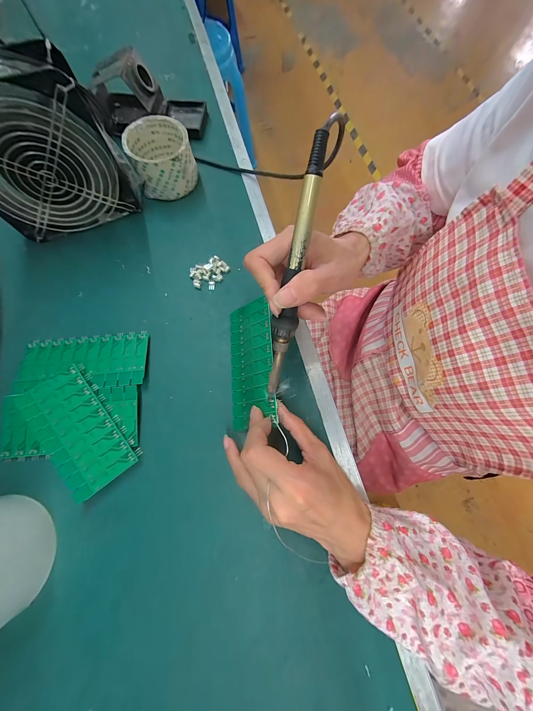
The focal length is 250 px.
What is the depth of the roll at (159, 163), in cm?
35.3
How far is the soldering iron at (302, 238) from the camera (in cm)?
19.5
